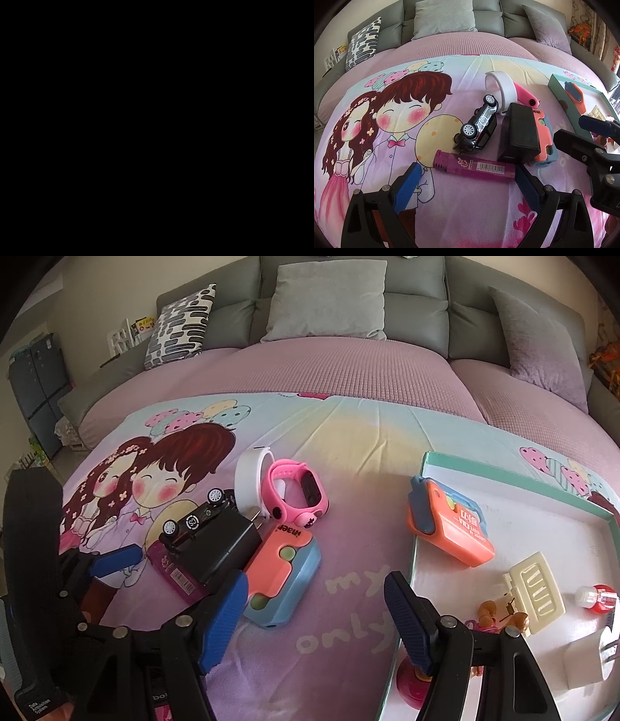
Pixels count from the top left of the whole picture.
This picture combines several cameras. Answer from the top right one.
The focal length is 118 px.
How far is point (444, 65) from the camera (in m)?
0.22
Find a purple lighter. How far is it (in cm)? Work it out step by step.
Location: (474, 167)
Endpoints: (472, 177), (476, 157)
Apparent size = √((476 - 472)² + (177 - 157)²) = 20 px
True size ≈ 1.9 cm
Depth = focal length × true size / apparent size = 118 × 1.9 / 20 = 11.2 cm
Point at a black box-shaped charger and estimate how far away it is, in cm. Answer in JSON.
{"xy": [519, 131], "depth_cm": 8.9}
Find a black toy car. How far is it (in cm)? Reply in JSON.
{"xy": [478, 126], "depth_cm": 10.5}
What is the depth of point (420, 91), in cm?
17.0
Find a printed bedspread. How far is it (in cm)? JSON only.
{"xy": [371, 107], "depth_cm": 15.5}
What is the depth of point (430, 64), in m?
0.23
